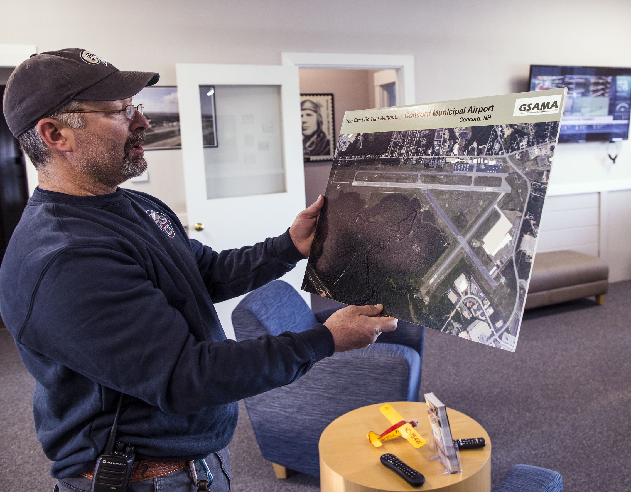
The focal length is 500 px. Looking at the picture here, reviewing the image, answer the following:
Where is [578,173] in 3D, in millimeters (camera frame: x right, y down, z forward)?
(2572, -711, 4906)

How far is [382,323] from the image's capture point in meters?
1.04

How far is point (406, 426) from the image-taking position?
1645mm

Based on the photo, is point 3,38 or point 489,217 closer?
point 489,217

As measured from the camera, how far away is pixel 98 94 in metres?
0.94

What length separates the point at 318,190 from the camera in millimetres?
6305

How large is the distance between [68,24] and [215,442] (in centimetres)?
318

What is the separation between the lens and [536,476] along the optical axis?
121cm

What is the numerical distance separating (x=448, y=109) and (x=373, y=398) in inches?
52.5

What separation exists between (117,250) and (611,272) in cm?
548

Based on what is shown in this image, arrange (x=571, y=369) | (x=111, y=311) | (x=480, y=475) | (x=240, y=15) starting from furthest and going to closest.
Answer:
(x=240, y=15) → (x=571, y=369) → (x=480, y=475) → (x=111, y=311)

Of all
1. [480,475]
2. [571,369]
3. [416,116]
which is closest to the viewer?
[416,116]

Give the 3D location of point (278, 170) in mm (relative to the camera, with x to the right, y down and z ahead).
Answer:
(-285, -574, 3832)

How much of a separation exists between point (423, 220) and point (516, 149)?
0.74ft

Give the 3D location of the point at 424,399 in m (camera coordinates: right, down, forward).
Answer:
(0.61, 0.86, 2.82)

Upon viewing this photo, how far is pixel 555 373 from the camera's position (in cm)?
305

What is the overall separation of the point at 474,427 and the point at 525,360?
1.75m

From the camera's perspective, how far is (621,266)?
520cm

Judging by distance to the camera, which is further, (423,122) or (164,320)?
(423,122)

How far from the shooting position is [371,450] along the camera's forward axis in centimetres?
162

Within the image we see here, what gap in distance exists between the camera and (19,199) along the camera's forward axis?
4.93 m

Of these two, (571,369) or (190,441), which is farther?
(571,369)

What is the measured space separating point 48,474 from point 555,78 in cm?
487
